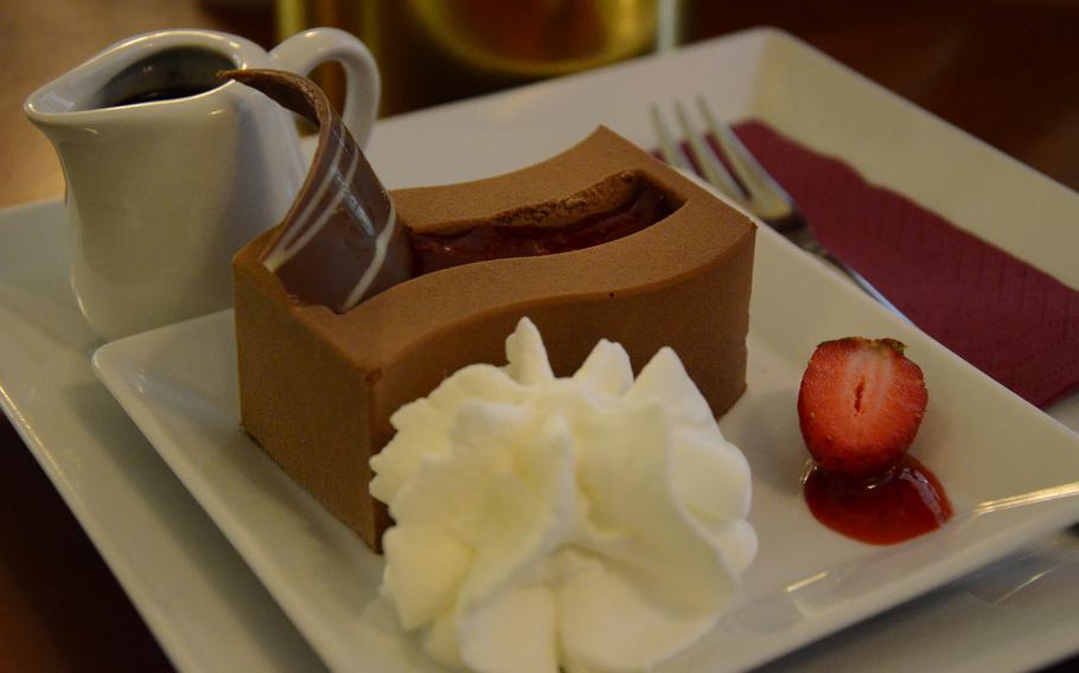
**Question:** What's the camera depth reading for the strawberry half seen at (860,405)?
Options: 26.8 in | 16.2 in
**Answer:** 16.2 in

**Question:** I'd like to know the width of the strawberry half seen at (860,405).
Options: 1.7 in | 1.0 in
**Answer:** 1.0 in

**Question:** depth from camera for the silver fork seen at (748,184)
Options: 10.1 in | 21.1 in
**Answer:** 21.1 in

